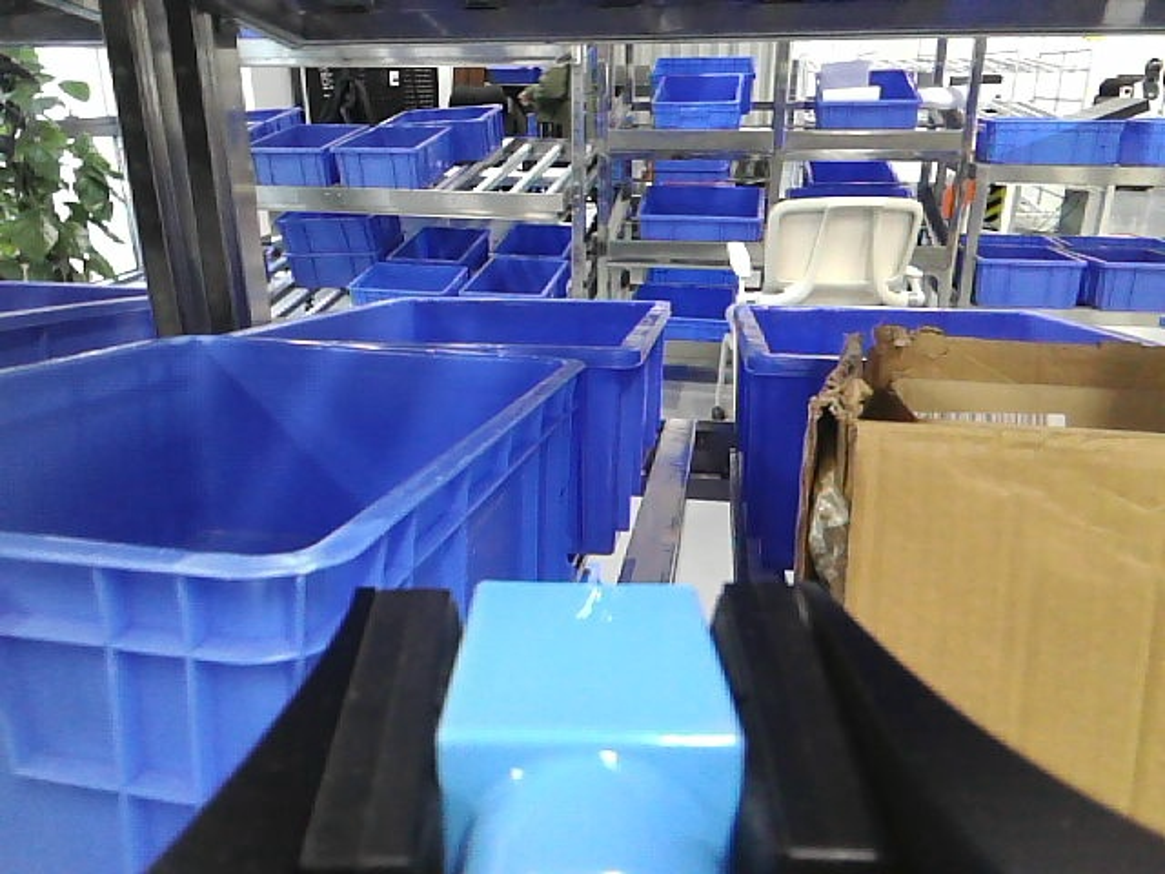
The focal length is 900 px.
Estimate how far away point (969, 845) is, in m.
0.068
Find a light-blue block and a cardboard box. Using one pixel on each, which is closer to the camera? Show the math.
Light-blue block: at (592, 738), depth ≈ 8.9 cm
Cardboard box: at (996, 550), depth ≈ 33.1 cm
Comparison: 8.9 < 33.1
Closer: light-blue block
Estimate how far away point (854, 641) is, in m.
0.102
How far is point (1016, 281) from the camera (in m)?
2.602
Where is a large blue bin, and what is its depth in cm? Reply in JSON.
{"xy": [208, 490], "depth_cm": 71.0}
